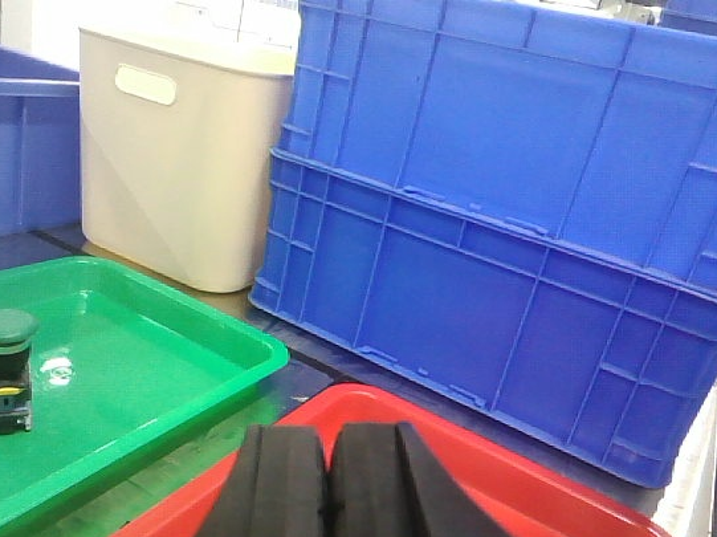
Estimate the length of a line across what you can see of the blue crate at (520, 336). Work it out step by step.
True size ≈ 39.3 cm
Edges: (266, 251), (703, 398)
Size in the image = √((703 - 266)² + (398 - 251)²) = 461 px
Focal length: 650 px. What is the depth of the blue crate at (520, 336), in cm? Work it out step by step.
Depth = focal length × true size / size in the image = 650 × 39.3 / 461 = 55.4 cm
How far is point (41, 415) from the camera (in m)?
0.453
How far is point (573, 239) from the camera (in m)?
0.498
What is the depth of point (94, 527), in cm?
37.7
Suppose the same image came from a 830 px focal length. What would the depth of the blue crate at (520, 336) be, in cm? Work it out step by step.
Depth = focal length × true size / size in the image = 830 × 39.3 / 461 = 70.8 cm
